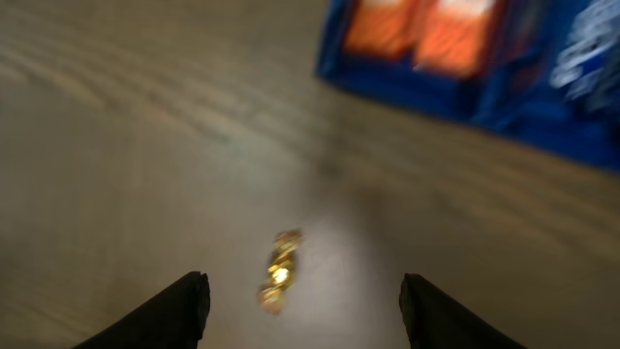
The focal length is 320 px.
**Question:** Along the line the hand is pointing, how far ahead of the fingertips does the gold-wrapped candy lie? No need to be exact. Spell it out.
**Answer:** Ten centimetres.

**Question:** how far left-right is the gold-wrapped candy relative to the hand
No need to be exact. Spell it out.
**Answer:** Two centimetres to the left.

